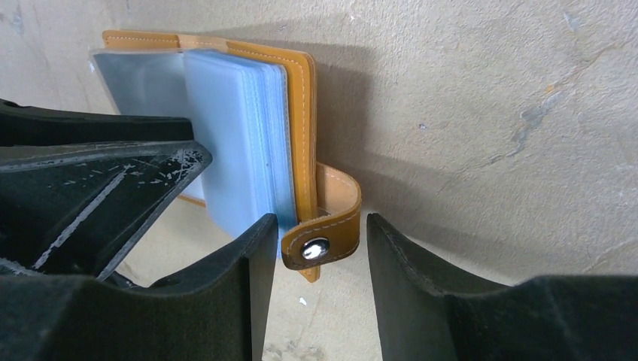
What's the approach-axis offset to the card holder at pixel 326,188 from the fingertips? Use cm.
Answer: 0.7 centimeters.
